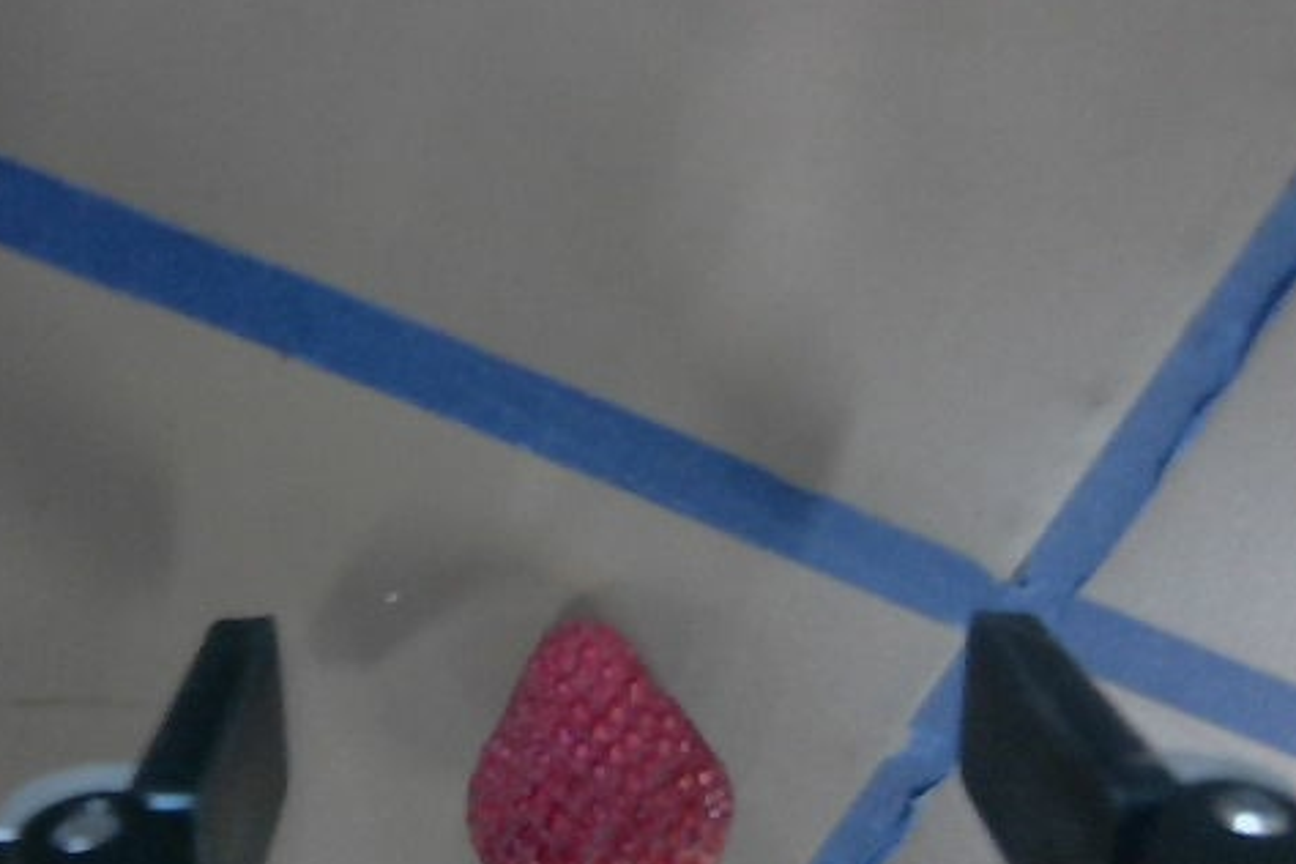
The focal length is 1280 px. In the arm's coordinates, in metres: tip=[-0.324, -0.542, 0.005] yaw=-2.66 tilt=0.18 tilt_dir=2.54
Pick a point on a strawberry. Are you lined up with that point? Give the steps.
Strawberry: pixel (600, 794)
Where the gripper would land: (618, 665)
Error right in the image ≈ -0.005 m
Error up in the image ≈ -0.004 m
Image right, in the arm's axes = (cos(yaw), sin(yaw)) = (cos(-2.66), sin(-2.66)) = (-0.886, -0.463)
Image up, in the arm's axes = (-sin(yaw), cos(yaw)) = (0.463, -0.886)
Move = error right × image right + error up × image up = -0.005 × (-0.886, -0.463) + (-0.004) × (0.463, -0.886) = (0.003, 0.006) m
New position = tip + move = (-0.324, -0.542) + (0.003, 0.006) = (-0.321, -0.536) m
Length of the move = √(0.003² + 0.006²) = 0.007 m
Lined up (within 0.02 m)? 0.007 < 0.02, so yes
